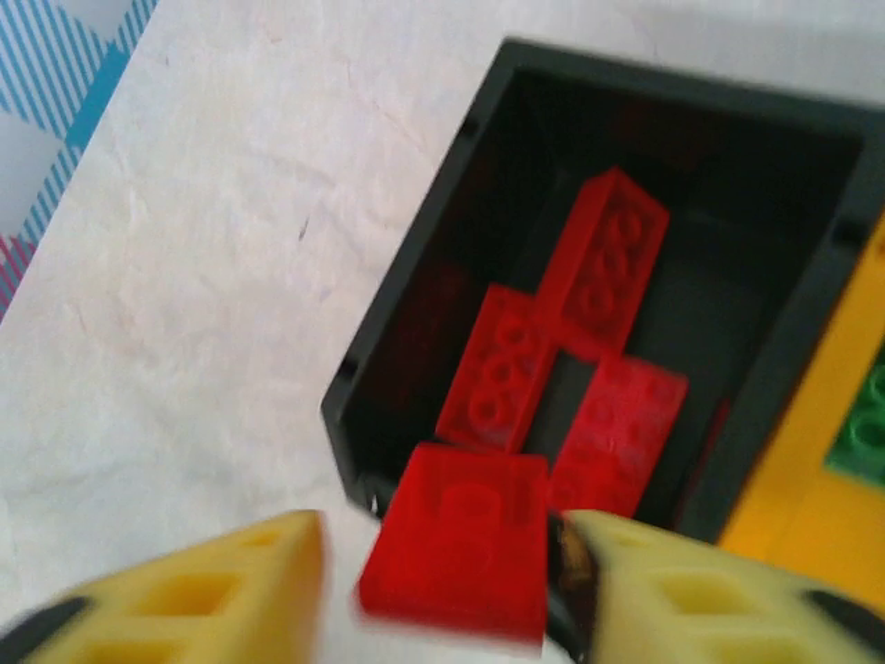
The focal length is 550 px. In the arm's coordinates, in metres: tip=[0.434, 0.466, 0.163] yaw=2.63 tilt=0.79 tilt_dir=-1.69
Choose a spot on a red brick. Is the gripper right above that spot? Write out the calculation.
Red brick: pixel (463, 540)
Spot straight below the gripper: (444, 538)
Offset right in the picture ≈ 0.004 m
Offset up in the picture ≈ 0.000 m
Picture right, in the arm's axes = (cos(yaw), sin(yaw)) = (cos(2.63), sin(2.63)) = (-0.872, 0.490)
Picture up, in the arm's axes = (-sin(yaw), cos(yaw)) = (-0.490, -0.872)
Move = offset right * picture right + offset up * picture up = 0.004 * (-0.872, 0.490) + 0.000 * (-0.490, -0.872) = (-0.003, 0.002) m
Target = tip + move = (0.434, 0.466) + (-0.003, 0.002) = (0.431, 0.468) m
Distance to move = sqrt((-0.003)^2 + 0.002^2) = 0.004 m
Lined up (within 0.02 m)? 0.004 < 0.02, so yes
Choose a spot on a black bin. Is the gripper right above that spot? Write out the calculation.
Black bin: pixel (412, 270)
Spot straight below the gripper: (444, 538)
Offset right in the picture ≈ -0.034 m
Offset up in the picture ≈ 0.077 m
Picture right, in the arm's axes = (cos(yaw), sin(yaw)) = (cos(2.63), sin(2.63)) = (-0.872, 0.490)
Picture up, in the arm's axes = (-sin(yaw), cos(yaw)) = (-0.490, -0.872)
Move = offset right * picture right + offset up * picture up = -0.034 * (-0.872, 0.490) + 0.077 * (-0.490, -0.872) = (-0.008, -0.084) m
Target = tip + move = (0.434, 0.466) + (-0.008, -0.084) = (0.426, 0.382) m
Distance to move = sqrt((-0.008)^2 + (-0.084)^2) = 0.084 m
Lined up (within 0.02 m)? 0.084 >= 0.02, so no
